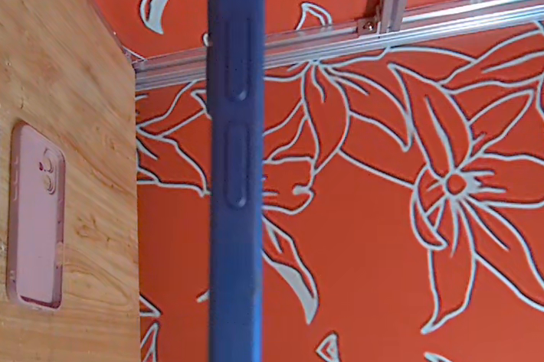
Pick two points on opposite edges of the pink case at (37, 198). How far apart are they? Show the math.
True span ~ 14.8 cm
Endpoints: (34, 306), (39, 133)
Span in the image = sqrt((39 - 34)**2 + (306 - 133)**2) = 173 px
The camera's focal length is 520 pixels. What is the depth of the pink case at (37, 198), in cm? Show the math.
Distance = focal length * true span / span in the image = 520 * 14.8 / 173 = 44.5 cm
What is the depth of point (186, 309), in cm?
78.4
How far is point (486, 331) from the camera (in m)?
0.689
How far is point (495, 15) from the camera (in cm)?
75.5
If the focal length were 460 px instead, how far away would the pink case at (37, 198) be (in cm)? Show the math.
Distance = focal length * true span / span in the image = 460 * 14.8 / 173 = 39.4 cm
